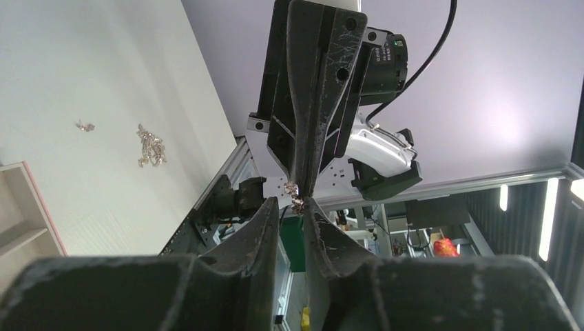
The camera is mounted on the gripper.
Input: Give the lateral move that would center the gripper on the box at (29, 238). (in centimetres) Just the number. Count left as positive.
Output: 26.7
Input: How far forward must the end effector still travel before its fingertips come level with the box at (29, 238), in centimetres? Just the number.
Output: 5.3
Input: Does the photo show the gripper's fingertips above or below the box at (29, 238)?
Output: above
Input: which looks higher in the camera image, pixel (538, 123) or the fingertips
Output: pixel (538, 123)
